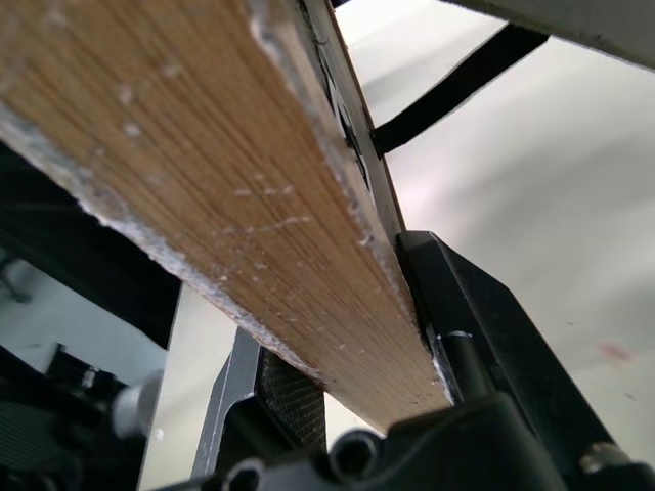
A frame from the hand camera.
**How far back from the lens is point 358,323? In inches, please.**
2.5

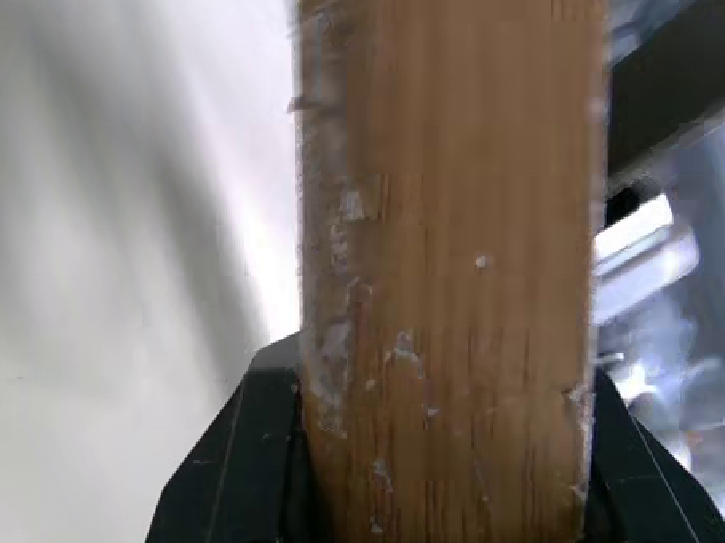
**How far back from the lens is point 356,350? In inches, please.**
2.4

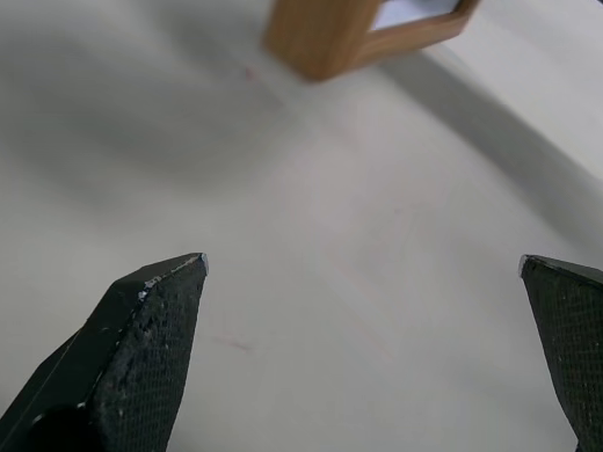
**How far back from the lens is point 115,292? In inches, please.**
2.9

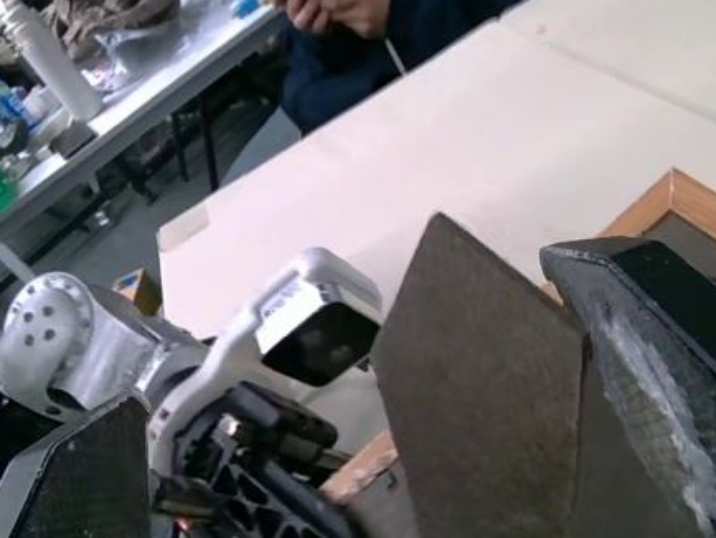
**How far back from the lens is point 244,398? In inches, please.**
9.5

